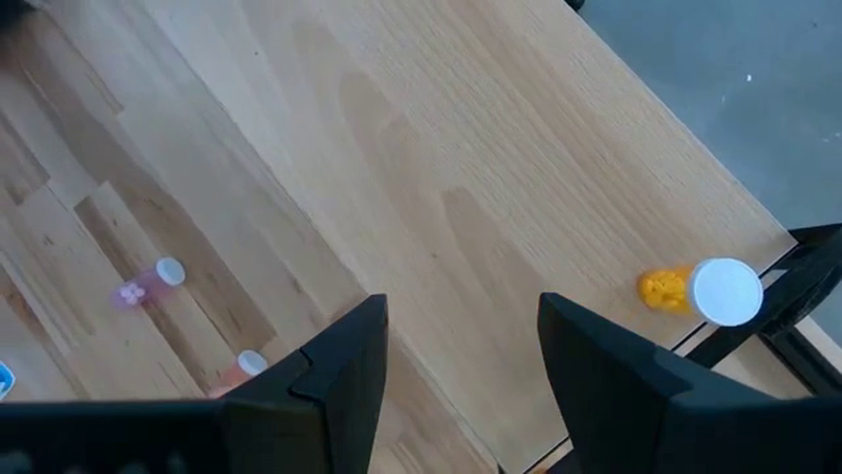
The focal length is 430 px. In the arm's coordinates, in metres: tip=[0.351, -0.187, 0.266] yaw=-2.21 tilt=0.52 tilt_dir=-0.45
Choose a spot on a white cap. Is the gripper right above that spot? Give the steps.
White cap: at (724, 287)
Where the gripper would land: (474, 306)
Error right in the image ≈ 0.098 m
Error up in the image ≈ 0.008 m
Image right, in the arm's axes = (cos(yaw), sin(yaw)) = (cos(-2.21), sin(-2.21)) = (-0.597, -0.803)
Image up, in the arm's axes = (-sin(yaw), cos(yaw)) = (0.803, -0.597)
Move = error right * image right + error up * image up = 0.098 * (-0.597, -0.803) + 0.008 * (0.803, -0.597) = (-0.052, -0.083) m
New position = tip + move = (0.351, -0.187) + (-0.052, -0.083) = (0.299, -0.270) m
Length of the move = sqrt((-0.052)^2 + (-0.083)^2) = 0.098 m
Lined up (within 0.02 m)? 0.098 >= 0.02, so no
